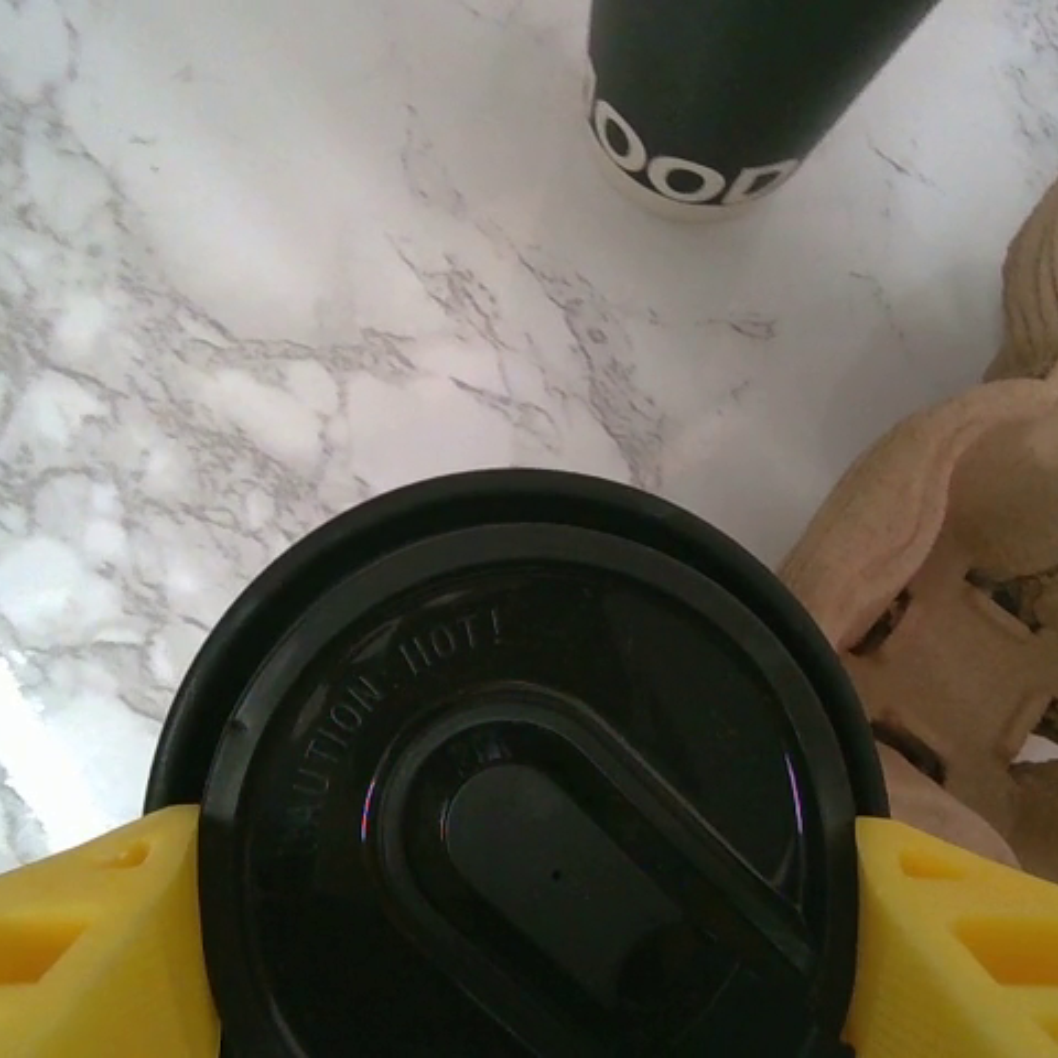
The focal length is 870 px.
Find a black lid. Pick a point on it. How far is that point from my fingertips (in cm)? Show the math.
Where the fingertips would meet: pixel (525, 871), depth ≈ 9.3 cm
Black lid: pixel (527, 761), depth ≈ 8.8 cm
Ahead = object depth − fingertip depth = 8.8 − 9.3 = -0.5 cm
Right of the fingertips ≈ 0.0 cm
Down from the fingertips ≈ -1.3 cm
Total distance = √(ahead² + right² + down²) = √((-0.5)² + 0.0² + (-1.3)²) = 1.4 cm
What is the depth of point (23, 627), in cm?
21.0
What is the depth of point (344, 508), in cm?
22.2
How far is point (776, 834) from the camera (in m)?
0.089
